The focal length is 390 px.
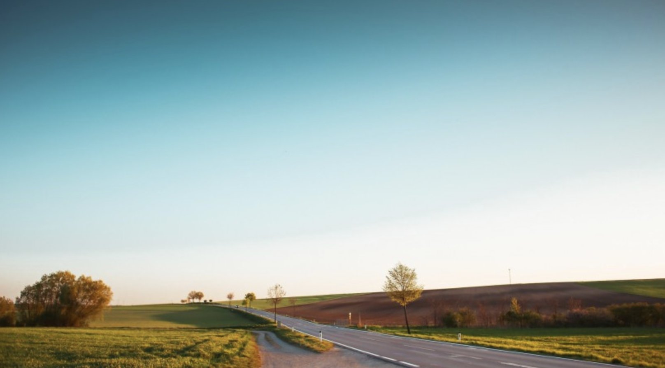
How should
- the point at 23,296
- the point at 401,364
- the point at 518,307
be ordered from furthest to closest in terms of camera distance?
the point at 23,296, the point at 518,307, the point at 401,364

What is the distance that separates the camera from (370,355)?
23.8 m

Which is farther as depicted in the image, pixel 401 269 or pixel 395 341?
pixel 401 269

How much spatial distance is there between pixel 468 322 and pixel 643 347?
30233 millimetres

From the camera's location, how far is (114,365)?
65.5 ft

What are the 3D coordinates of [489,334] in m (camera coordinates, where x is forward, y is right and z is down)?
(43.19, 17.42, 16.64)

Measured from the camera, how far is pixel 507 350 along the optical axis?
25.9 metres

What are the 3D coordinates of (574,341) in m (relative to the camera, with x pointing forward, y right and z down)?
(33.06, 20.57, 13.33)

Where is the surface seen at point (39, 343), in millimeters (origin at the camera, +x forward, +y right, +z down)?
(35406, -26668, 14541)

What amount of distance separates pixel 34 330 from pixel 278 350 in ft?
146

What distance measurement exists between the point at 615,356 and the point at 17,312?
93.0m

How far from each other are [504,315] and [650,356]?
35.8 m

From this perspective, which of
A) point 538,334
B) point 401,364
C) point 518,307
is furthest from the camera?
point 518,307

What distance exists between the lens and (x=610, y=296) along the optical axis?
79.9m

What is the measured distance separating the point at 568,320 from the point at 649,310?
8.77m

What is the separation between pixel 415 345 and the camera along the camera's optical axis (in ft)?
97.6

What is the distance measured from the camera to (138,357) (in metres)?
23.8

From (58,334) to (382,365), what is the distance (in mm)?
45281

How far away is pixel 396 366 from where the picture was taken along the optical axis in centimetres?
1911

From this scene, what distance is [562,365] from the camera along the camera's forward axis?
18391mm

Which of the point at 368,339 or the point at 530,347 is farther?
the point at 368,339

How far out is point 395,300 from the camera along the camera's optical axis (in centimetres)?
5456

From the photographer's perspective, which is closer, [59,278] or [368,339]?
[368,339]
